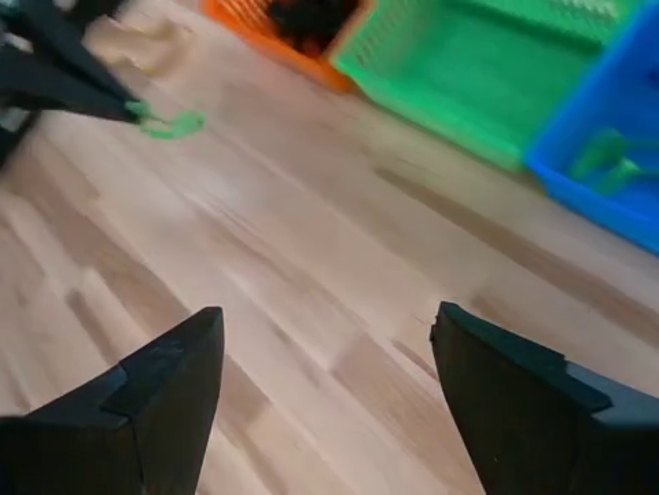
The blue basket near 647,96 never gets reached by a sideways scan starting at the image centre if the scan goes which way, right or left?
left
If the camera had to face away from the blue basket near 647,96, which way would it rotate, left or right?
left
